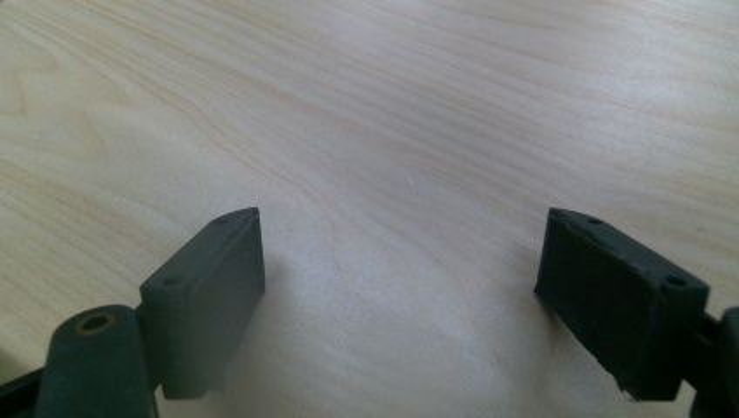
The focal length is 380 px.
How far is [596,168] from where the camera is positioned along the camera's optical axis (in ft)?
0.399

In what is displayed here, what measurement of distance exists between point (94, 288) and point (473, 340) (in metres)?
0.103

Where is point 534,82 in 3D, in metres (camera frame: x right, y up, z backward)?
(0.062, 0.047, -0.141)

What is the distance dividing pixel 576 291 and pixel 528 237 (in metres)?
0.034

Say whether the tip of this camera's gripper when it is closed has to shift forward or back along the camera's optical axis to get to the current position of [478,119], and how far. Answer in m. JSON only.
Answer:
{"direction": "forward", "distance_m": 0.020}

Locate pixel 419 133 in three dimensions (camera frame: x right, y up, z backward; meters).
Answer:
(0.017, 0.025, -0.129)

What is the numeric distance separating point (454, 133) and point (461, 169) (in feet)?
0.050

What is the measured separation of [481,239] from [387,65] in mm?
78

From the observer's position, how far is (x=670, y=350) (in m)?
0.061

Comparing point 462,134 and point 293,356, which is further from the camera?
point 462,134

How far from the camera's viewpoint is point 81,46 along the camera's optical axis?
0.152 meters

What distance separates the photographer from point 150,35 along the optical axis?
15.5 cm

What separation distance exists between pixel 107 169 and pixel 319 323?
0.087 m

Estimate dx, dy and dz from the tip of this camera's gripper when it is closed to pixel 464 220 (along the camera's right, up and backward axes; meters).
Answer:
(0.020, 0.003, 0.000)

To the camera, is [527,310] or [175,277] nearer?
[175,277]

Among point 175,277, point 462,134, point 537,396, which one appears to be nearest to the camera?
point 175,277

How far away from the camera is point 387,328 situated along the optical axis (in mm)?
98

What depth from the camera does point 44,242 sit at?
11.0 cm

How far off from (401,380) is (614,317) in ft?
0.160

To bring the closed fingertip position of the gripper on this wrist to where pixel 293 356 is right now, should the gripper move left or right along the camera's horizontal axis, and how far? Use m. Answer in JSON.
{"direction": "left", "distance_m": 0.028}

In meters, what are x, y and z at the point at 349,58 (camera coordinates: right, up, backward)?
(-0.007, 0.058, -0.147)

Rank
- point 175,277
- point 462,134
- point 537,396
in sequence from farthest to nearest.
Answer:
1. point 462,134
2. point 537,396
3. point 175,277

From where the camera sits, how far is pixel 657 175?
12.0 centimetres

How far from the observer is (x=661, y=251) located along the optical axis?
0.108 metres

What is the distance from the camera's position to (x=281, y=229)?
0.112 meters

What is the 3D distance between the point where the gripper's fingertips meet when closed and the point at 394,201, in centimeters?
0.9

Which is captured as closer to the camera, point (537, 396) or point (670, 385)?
point (670, 385)
